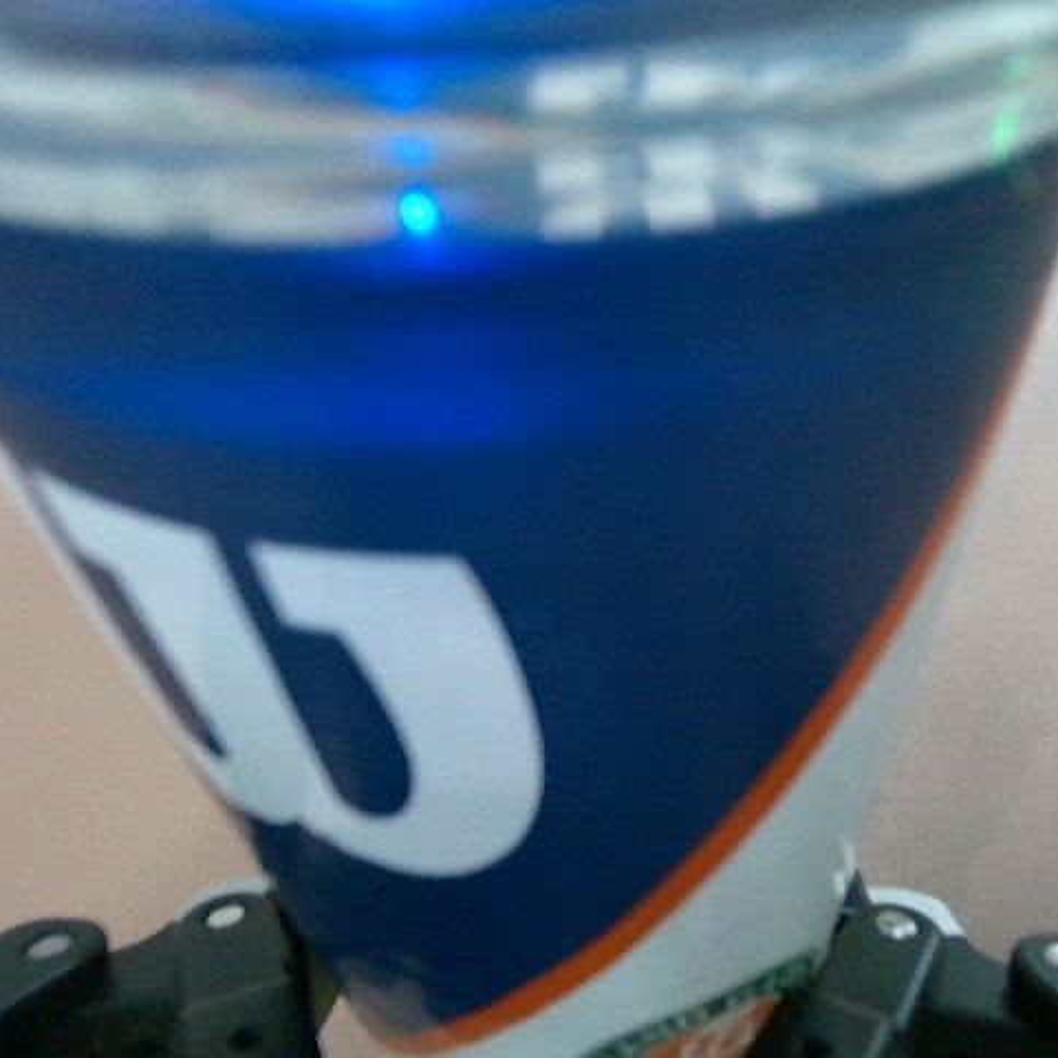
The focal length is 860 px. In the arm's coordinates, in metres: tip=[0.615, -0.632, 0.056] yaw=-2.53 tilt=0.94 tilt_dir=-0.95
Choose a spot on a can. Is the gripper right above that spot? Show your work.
Can: at (589, 552)
Where the gripper would land: (585, 861)
Offset right in the image ≈ 0.009 m
Offset up in the image ≈ -0.041 m (measured in the arm's xy plane; from this camera angle, the point appears above the landing spot)
Image right, in the arm's axes = (cos(yaw), sin(yaw)) = (cos(-2.53), sin(-2.53)) = (-0.819, -0.574)
Image up, in the arm's axes = (-sin(yaw), cos(yaw)) = (0.574, -0.819)
Move = offset right · image right + offset up · image up = 0.009 · (-0.819, -0.574) + (-0.041) · (0.574, -0.819) = (-0.031, 0.028) m
New position = tip + move = (0.615, -0.632) + (-0.031, 0.028) = (0.584, -0.604) m
Distance to move = √((-0.031)² + 0.028²) = 0.042 m
Lined up (within 0.02 m)? 0.042 ≥ 0.02, so no
